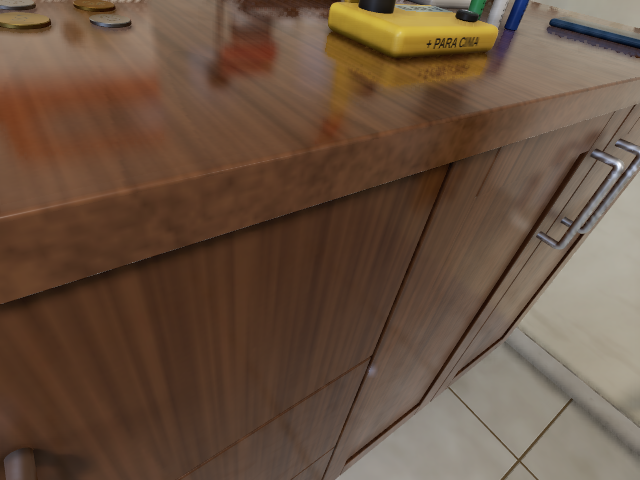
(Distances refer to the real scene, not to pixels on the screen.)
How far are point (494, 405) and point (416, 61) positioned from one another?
3.115 feet

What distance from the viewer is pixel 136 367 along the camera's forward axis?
0.573 ft

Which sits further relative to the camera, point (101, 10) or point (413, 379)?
point (413, 379)

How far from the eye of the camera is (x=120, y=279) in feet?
0.46

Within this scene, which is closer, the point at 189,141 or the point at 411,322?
the point at 189,141

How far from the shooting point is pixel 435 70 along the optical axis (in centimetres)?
24.9

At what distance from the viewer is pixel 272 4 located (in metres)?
0.35

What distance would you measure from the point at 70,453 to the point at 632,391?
44.14 inches

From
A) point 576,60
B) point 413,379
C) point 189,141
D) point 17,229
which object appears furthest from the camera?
point 413,379

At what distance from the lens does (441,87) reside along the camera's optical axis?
0.729 feet

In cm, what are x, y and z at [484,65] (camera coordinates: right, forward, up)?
(12.3, 27.8, 13.0)

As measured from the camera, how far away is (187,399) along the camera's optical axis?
0.22m

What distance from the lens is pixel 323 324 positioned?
0.27 metres

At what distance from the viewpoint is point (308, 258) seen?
206 millimetres

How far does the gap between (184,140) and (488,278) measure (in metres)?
0.47

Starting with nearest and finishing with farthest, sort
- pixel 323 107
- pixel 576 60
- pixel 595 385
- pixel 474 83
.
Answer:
pixel 323 107, pixel 474 83, pixel 576 60, pixel 595 385

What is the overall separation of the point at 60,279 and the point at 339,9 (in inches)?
10.40

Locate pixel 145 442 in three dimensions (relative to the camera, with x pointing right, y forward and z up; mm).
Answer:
(-102, 219, -119)

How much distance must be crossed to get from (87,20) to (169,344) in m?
0.20

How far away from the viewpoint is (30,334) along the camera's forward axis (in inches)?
5.14

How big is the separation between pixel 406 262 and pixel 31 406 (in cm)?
23.6

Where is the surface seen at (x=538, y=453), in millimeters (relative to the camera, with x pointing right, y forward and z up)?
(508, 867, -496)
